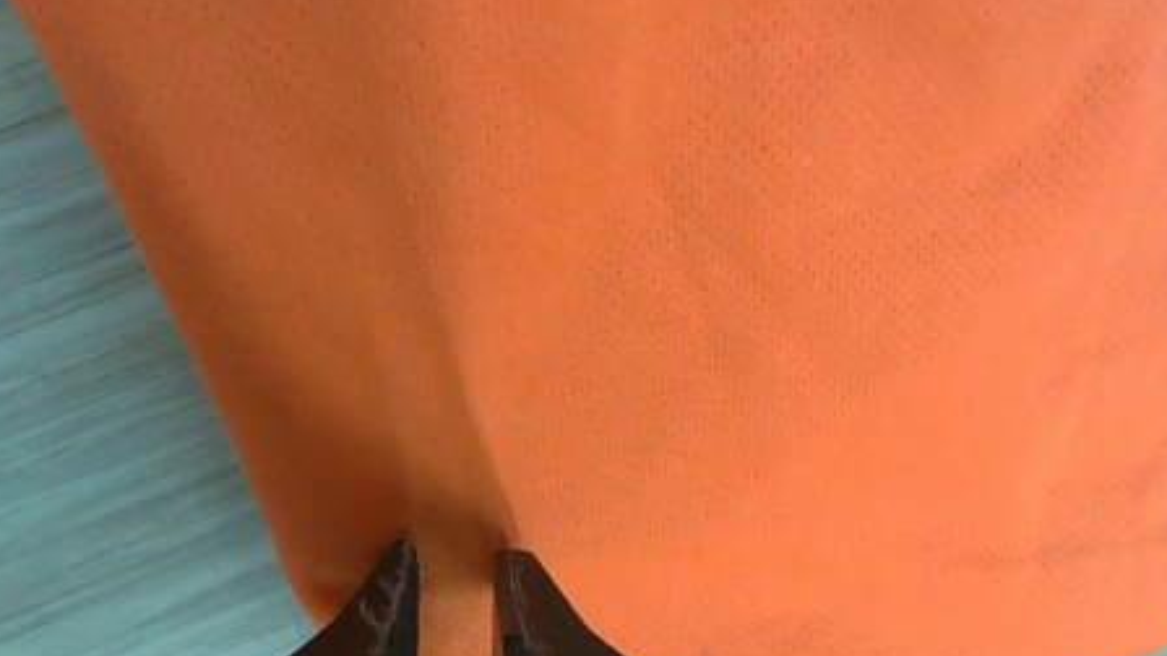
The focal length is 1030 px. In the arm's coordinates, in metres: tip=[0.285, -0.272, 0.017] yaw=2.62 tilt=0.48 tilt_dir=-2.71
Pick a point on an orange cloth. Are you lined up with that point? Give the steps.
Orange cloth: pixel (767, 217)
Spot straight below the gripper: (452, 555)
Offset right in the picture ≈ 0.045 m
Offset up in the picture ≈ 0.049 m
Picture right, in the arm's axes = (cos(yaw), sin(yaw)) = (cos(2.62), sin(2.62)) = (-0.867, 0.498)
Picture up, in the arm's axes = (-sin(yaw), cos(yaw)) = (-0.498, -0.867)
Move = offset right × picture right + offset up × picture up = 0.045 × (-0.867, 0.498) + 0.049 × (-0.498, -0.867) = (-0.063, -0.020) m
Goal = tip + move = (0.285, -0.272) + (-0.063, -0.020) = (0.222, -0.292) m
Distance to move = √((-0.063)² + (-0.020)²) = 0.066 m
Lined up (within 0.02 m)? 0.066 ≥ 0.02, so no
